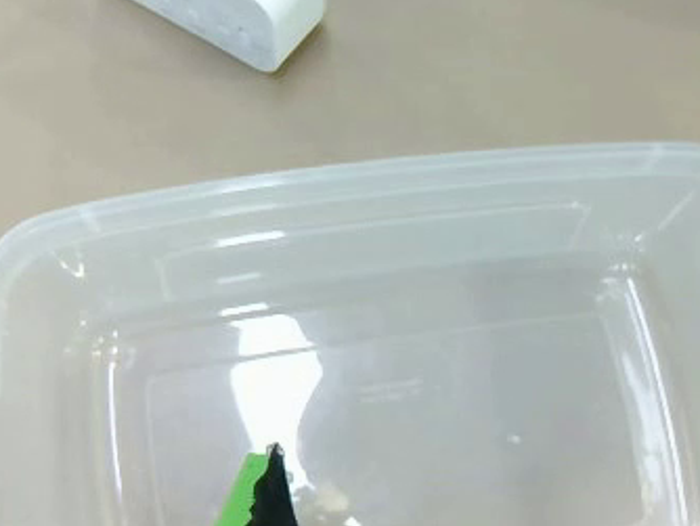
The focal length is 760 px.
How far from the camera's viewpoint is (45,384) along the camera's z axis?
0.329m

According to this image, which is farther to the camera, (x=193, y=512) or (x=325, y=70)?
(x=325, y=70)

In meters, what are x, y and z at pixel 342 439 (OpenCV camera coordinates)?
(-0.005, 0.083, 0.354)

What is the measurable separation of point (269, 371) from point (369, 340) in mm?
51

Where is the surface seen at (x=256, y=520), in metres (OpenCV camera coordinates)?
(-0.016, 0.041, 0.118)

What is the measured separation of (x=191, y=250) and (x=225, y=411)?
0.289 feet

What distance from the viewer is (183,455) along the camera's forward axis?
13.76 inches

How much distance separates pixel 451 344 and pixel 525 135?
12.5cm

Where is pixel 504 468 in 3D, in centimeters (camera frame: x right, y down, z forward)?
(7.2, 9.9, 35.2)

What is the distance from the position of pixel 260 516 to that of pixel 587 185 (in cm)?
22.9

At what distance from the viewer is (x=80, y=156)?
15.44 inches

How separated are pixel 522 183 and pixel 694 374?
145 mm

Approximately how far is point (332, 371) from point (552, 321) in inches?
4.45

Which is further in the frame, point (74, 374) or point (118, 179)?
point (118, 179)

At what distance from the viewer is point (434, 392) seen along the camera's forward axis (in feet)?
1.187

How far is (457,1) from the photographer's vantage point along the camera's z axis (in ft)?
1.412

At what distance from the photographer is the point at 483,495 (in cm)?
34.8

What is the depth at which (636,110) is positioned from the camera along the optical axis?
41.4 cm

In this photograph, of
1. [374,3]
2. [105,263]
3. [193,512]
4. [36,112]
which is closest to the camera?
[105,263]

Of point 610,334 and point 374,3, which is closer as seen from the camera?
point 610,334

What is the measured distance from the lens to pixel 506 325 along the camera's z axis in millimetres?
373

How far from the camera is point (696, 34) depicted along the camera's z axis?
43.4 centimetres

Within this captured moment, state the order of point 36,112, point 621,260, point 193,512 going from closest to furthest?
1. point 193,512
2. point 621,260
3. point 36,112
